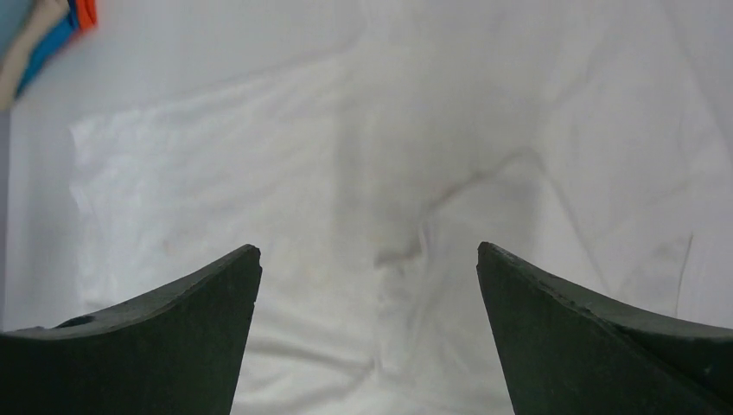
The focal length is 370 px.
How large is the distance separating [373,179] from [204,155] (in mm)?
201

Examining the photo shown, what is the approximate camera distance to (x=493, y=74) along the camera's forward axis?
268 millimetres

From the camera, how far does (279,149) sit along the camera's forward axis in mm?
350

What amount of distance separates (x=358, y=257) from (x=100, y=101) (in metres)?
0.42

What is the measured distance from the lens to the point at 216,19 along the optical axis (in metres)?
0.39

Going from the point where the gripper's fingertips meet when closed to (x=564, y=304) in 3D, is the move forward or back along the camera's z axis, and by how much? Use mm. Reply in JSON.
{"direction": "back", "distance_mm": 64}

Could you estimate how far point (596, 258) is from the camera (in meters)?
0.24

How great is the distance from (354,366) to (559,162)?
0.737 ft

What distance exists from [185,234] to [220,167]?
8.8cm

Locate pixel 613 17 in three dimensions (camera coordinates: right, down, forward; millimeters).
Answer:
(157, -123, 237)

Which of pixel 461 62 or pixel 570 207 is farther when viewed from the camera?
pixel 461 62

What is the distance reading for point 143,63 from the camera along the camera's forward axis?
44.4 centimetres

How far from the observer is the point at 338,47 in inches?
12.81

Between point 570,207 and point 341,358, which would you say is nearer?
point 570,207

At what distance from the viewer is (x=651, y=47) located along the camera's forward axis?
0.748 ft

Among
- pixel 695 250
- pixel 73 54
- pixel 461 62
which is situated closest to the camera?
pixel 695 250

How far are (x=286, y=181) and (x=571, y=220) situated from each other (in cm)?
23.6

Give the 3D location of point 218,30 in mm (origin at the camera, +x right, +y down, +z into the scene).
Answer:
(-160, -189, 390)

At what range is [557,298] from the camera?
89 mm

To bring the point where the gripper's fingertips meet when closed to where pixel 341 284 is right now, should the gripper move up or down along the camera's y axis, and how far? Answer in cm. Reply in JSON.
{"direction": "down", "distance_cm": 4.7}

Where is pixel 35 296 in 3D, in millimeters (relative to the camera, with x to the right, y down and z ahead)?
(-486, 128, 536)

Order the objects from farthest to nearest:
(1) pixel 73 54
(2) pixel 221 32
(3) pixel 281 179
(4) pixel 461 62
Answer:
(1) pixel 73 54 > (2) pixel 221 32 > (3) pixel 281 179 > (4) pixel 461 62

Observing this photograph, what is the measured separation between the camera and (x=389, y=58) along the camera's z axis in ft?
1.00

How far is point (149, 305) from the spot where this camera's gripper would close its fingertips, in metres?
0.08

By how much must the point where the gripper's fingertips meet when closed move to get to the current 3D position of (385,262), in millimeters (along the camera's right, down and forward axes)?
(14, 26, 152)

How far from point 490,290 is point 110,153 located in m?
0.51

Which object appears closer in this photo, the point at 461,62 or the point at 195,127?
the point at 461,62
